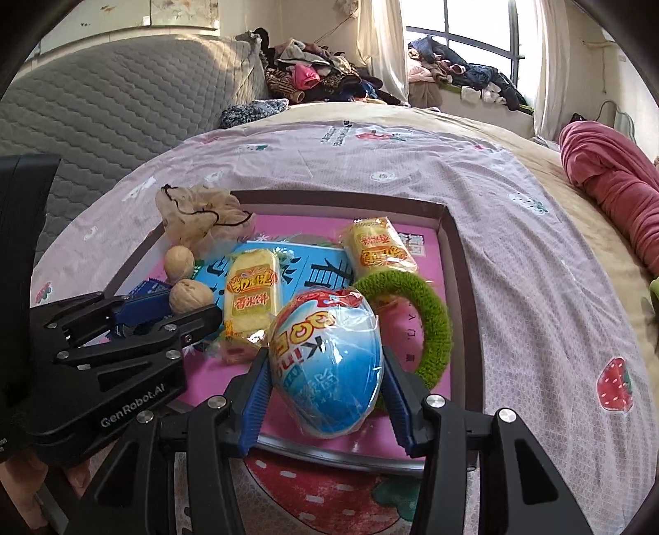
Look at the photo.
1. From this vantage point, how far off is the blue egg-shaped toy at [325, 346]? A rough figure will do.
approximately 9 centimeters
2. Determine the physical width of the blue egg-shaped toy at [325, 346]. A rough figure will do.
approximately 4 centimeters
